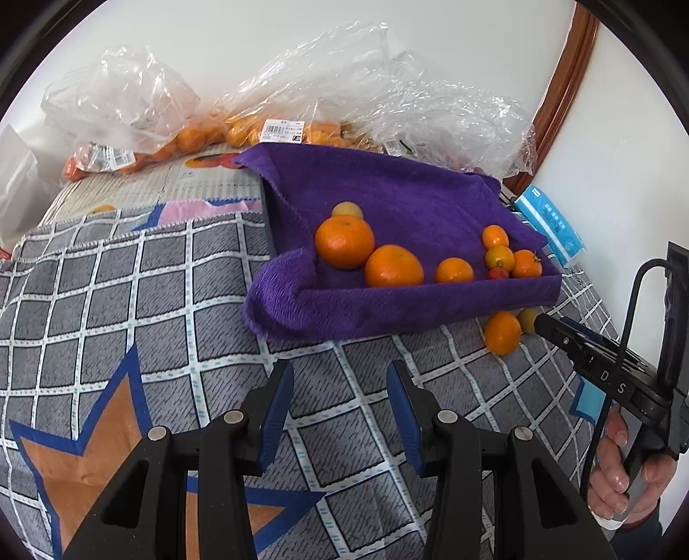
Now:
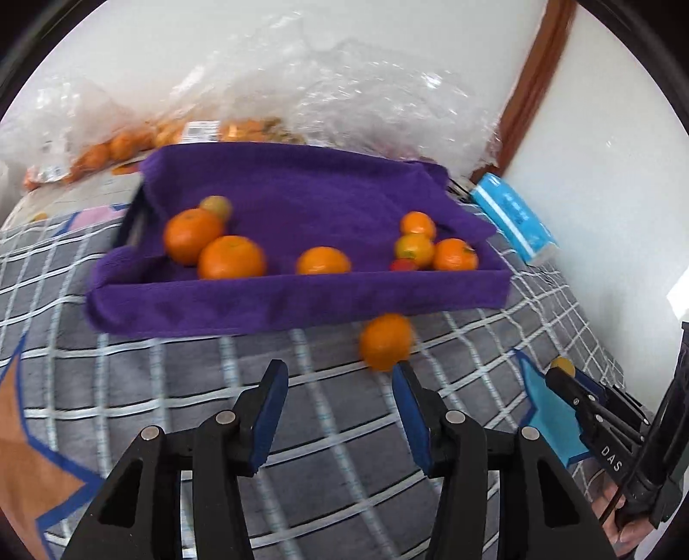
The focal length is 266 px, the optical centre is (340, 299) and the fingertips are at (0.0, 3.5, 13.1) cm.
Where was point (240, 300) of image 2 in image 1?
[421, 304]
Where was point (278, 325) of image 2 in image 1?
[434, 323]
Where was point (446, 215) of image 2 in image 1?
[508, 226]
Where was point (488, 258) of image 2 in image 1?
[546, 265]
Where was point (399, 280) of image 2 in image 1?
[508, 286]
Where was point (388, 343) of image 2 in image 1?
[506, 335]
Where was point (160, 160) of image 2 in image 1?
[269, 159]
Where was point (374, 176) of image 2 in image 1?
[447, 187]
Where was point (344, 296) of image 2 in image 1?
[478, 299]
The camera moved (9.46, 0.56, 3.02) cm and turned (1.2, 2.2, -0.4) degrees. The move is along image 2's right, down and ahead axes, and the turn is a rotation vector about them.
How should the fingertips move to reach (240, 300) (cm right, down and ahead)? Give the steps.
Match in image 1: (421, 304)
Lens distortion: small
Corrected for the turn = (421, 304) rotated by (-1.2, -2.2, 0.4) degrees = (410, 310)
Shift in x = 410 - 240 = 170 px
Pixels from centre = 410 - 340 = 70 px
Depth = (focal length · move right - pixels from centre · move ahead) / shift = (266 · 9.46 - 70 · 3.02) / 170 = (2516.36 - 211.4) / 170 = 2304.96 / 170 = 13.6 cm
Right of the camera ≈ -5.4 cm
Down from the camera ≈ 0.0 cm
From the fingertips = (right, down, depth) - fingertips = (-5.4, 0.0, 13.6) - (0.0, 3.5, 13.1) = (-5.4, -3.5, 0.5) cm
Between the fingers? no
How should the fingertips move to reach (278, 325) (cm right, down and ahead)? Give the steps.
Match in image 1: (434, 323)
Lens distortion: small
Corrected for the turn = (434, 323) rotated by (-1.2, -2.2, 0.4) degrees = (423, 329)
Shift in x = 423 - 278 = 145 px
Pixels from centre = 423 - 340 = 83 px
Depth = (focal length · move right - pixels from centre · move ahead) / shift = (266 · 9.46 - 83 · 3.02) / 145 = (2516.36 - 250.66) / 145 = 2265.7 / 145 = 15.6 cm
Right of the camera = (x - centre x) · depth / focal length = (278 - 340) · 15.6 / 266 = -3.6 cm
Down from the camera = (y - centre y) · depth / focal length = (325 - 299) · 15.6 / 266 = 1.5 cm
From the fingertips = (right, down, depth) - fingertips = (-3.6, 1.5, 15.6) - (0.0, 3.5, 13.1) = (-3.6, -2.0, 2.5) cm
Between the fingers? no
